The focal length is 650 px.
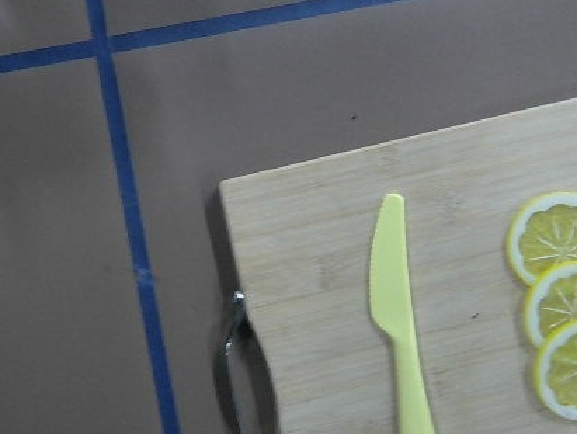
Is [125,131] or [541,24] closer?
[125,131]

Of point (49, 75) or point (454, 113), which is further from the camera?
point (454, 113)

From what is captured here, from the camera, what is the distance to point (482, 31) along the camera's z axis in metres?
0.394

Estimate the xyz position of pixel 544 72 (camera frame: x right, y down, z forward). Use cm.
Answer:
(15.0, -8.6, 39.8)

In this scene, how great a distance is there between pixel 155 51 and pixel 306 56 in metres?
0.089

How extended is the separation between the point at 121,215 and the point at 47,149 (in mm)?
57

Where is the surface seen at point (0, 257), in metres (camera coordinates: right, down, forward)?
(-0.165, 0.024, 0.364)

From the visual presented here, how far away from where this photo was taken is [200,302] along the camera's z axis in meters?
0.378

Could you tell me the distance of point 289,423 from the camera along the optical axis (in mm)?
372

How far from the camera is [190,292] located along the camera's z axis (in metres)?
0.377

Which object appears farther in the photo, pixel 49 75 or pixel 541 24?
pixel 541 24

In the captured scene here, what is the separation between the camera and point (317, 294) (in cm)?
37.2

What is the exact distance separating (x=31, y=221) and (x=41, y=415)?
112 mm

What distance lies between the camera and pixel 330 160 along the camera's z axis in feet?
1.221

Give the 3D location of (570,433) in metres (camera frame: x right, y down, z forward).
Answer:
(0.161, 0.124, 0.392)

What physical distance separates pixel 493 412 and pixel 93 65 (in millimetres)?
304

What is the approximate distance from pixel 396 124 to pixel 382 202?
4.9 centimetres

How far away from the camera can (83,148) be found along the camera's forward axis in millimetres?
369

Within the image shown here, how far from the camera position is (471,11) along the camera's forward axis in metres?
0.393

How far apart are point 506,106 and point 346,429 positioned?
20.9cm

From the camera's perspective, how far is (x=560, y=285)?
1.251 feet
